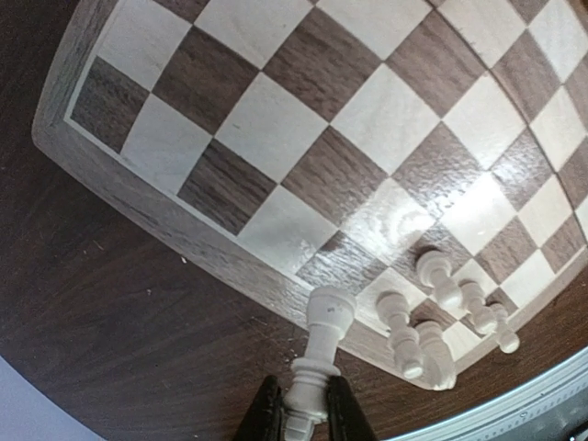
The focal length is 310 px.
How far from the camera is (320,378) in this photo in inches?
3.39

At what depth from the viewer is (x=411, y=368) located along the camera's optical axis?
10.8 cm

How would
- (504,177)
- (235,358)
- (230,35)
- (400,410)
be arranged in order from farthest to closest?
(400,410) > (235,358) > (504,177) > (230,35)

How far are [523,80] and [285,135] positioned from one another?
0.326 ft

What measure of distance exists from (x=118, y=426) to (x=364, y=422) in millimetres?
390

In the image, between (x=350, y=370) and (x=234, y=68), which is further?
(x=350, y=370)

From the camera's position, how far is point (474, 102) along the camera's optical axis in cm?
9.9

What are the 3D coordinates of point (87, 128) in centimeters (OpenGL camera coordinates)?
(-9.1, 4.3, -10.4)

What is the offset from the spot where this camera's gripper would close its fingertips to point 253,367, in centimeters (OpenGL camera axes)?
(-3.7, -4.8, -11.5)

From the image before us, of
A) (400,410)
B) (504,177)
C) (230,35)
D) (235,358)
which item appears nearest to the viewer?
(230,35)

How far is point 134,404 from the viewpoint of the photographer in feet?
0.828

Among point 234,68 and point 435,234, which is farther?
point 435,234

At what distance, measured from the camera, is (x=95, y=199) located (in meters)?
0.146

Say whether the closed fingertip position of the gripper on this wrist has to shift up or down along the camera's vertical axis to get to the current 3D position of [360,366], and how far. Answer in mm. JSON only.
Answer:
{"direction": "down", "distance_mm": 46}

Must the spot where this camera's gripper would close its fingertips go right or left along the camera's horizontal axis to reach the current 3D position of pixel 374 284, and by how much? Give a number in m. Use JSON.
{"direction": "right", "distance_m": 0.032}

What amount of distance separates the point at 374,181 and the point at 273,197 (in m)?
0.040

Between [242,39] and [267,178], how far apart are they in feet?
0.173

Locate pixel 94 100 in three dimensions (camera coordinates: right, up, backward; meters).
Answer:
(-0.085, 0.052, -0.099)

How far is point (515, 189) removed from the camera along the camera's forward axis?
11.5cm

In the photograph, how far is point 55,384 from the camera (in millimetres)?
256

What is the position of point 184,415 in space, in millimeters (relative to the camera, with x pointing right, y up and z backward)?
(-118, -184, -253)

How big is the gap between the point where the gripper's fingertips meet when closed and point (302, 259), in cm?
5.6

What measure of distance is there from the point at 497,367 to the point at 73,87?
34.5 cm

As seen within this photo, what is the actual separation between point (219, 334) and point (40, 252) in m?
0.143

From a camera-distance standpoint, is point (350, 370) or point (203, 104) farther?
point (350, 370)

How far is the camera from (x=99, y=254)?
163 mm

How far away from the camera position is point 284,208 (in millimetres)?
121
